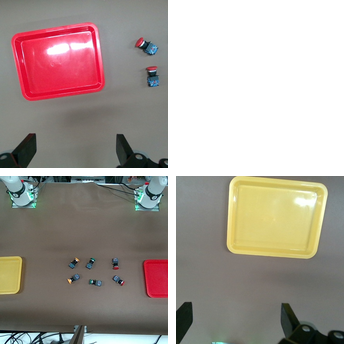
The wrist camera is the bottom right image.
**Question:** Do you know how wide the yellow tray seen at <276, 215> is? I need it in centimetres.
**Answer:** ~33.8 cm

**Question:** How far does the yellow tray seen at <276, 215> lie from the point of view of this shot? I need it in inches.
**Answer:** ~21.7 in

